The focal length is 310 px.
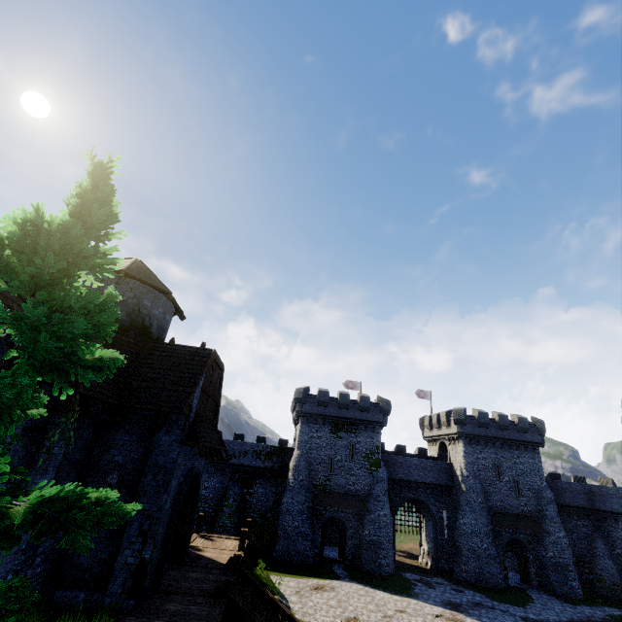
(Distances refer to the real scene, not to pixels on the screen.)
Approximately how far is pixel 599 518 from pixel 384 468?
84.5 feet

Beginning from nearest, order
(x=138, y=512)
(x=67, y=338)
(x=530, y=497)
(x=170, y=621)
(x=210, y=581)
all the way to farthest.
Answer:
(x=67, y=338) → (x=170, y=621) → (x=138, y=512) → (x=210, y=581) → (x=530, y=497)

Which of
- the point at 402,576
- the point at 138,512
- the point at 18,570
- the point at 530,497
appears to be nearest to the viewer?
the point at 18,570

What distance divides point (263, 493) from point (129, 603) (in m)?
29.0

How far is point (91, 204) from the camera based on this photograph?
518 centimetres

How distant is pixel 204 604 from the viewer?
10492mm

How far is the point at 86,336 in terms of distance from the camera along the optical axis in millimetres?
4449

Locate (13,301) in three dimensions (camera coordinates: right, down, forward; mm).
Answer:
(-7730, -240, 8070)

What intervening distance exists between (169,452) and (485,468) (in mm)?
38400

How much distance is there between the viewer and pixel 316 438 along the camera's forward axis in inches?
1426

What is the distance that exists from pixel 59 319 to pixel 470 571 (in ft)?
142

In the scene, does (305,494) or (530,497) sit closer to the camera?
(305,494)

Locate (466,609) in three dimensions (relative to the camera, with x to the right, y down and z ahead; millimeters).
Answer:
(11970, 23078, 24016)

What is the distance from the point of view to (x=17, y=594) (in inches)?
177

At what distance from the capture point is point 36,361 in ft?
15.1

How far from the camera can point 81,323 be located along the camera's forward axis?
403 cm

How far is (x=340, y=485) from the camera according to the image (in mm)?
34438

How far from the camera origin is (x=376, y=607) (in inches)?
867

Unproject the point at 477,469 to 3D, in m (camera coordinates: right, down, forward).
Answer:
(19.56, 18.65, 36.50)

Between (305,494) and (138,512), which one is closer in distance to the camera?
(138,512)

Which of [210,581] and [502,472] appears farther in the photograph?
[502,472]

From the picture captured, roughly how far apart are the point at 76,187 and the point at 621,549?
55.5m

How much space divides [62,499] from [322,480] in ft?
117
